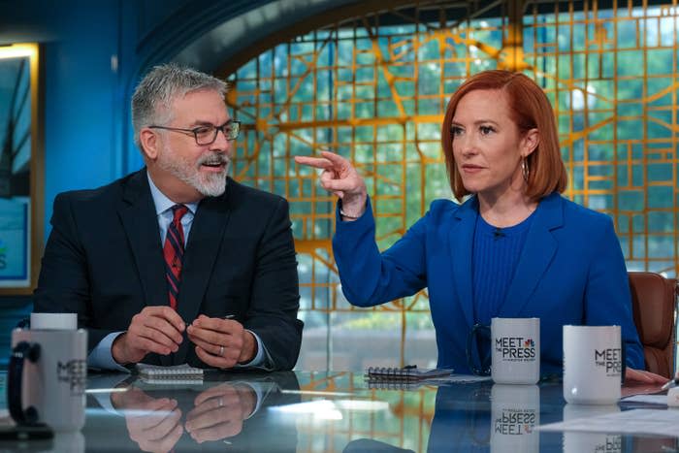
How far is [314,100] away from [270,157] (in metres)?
0.37

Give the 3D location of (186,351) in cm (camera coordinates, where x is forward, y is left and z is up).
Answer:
(249, 35, -29)

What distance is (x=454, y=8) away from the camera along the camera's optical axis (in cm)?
530

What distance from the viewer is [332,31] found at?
212 inches

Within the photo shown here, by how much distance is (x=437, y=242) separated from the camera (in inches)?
98.8

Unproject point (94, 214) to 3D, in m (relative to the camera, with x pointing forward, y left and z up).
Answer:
(2.65, 0.60, 0.03)

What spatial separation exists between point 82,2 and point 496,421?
464cm

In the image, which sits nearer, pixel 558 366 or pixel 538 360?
pixel 538 360

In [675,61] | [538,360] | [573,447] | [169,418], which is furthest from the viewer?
[675,61]

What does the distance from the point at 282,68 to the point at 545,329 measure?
11.2 feet

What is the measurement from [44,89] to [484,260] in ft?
11.9

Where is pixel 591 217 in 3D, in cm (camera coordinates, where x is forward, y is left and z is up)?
(241, -56, 2)

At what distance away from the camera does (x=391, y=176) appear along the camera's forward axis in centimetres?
529

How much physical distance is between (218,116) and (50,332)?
160 cm

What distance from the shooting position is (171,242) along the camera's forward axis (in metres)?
2.61

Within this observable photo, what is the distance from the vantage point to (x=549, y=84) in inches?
200

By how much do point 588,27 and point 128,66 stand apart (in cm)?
226

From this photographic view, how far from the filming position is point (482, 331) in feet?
7.47

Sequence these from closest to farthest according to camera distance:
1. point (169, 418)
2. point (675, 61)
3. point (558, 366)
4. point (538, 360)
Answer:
point (169, 418) → point (538, 360) → point (558, 366) → point (675, 61)

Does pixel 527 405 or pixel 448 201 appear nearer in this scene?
pixel 527 405

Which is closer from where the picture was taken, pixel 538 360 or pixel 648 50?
pixel 538 360

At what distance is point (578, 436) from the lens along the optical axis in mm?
1234

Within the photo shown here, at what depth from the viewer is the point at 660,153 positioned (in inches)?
193
